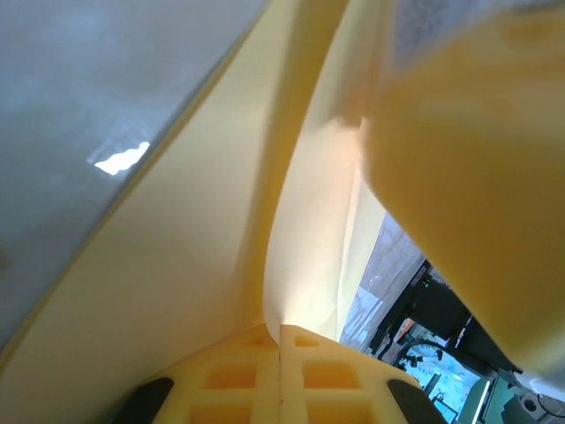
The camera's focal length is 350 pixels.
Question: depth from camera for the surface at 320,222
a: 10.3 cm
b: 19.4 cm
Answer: a: 10.3 cm

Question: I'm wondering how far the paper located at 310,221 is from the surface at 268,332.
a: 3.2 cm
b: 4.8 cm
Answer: a: 3.2 cm

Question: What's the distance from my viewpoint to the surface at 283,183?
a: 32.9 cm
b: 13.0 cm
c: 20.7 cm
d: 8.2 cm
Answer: d: 8.2 cm

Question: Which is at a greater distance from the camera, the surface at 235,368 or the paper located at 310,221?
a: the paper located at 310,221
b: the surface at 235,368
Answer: a: the paper located at 310,221

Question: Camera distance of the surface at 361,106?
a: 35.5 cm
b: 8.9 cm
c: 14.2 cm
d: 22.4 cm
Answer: b: 8.9 cm

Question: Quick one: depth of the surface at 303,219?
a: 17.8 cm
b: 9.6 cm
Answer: b: 9.6 cm

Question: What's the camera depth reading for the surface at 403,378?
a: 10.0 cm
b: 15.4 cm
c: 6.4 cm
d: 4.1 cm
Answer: c: 6.4 cm

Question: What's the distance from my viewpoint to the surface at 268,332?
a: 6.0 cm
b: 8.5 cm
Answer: b: 8.5 cm

